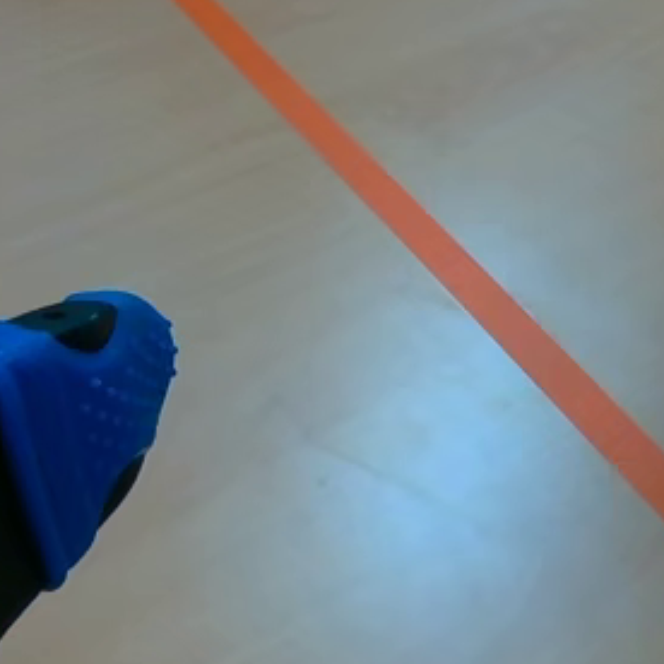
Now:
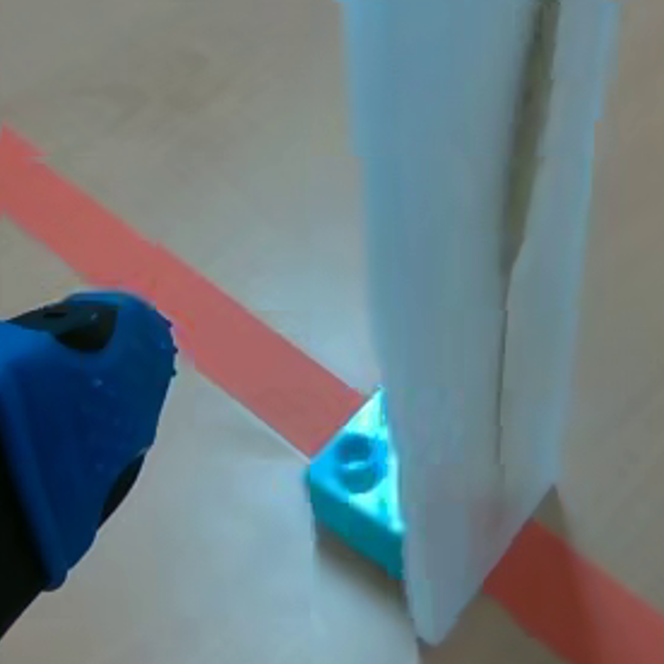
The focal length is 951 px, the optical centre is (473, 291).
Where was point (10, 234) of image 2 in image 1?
[331, 171]
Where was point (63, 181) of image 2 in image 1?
[361, 146]
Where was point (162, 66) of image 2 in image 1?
[423, 87]
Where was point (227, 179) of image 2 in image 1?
[451, 161]
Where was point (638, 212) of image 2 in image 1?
out of view
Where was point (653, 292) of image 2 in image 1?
out of view
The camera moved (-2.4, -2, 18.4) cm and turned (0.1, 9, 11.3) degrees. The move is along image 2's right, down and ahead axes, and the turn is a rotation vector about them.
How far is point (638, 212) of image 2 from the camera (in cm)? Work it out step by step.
Same point in image 1: out of view, so can't triangulate
Depth by eye ≈ 25.6 cm
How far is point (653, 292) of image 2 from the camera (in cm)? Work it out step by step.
Same point in image 1: out of view, so can't triangulate
Depth by eye ≈ 23.7 cm
